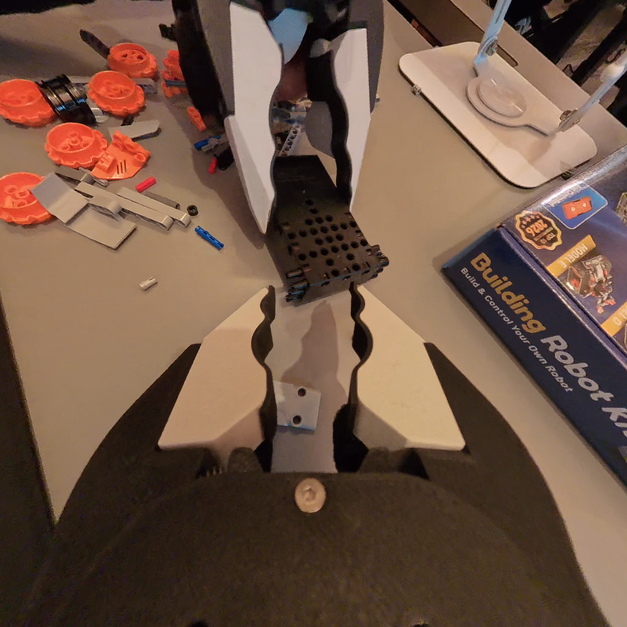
Seen from the camera, of the spot at pixel (508, 193) and the spot at pixel (235, 148) the further one is the spot at pixel (508, 193).
Measured point to point, the spot at pixel (358, 388) and the spot at pixel (508, 193) are 30 cm apart.
Along the optical axis, the spot at pixel (42, 502) is offset behind the spot at pixel (358, 388) by 5 cm.
The spot at pixel (42, 502) and the spot at pixel (49, 12) sit about 43 cm from each other.
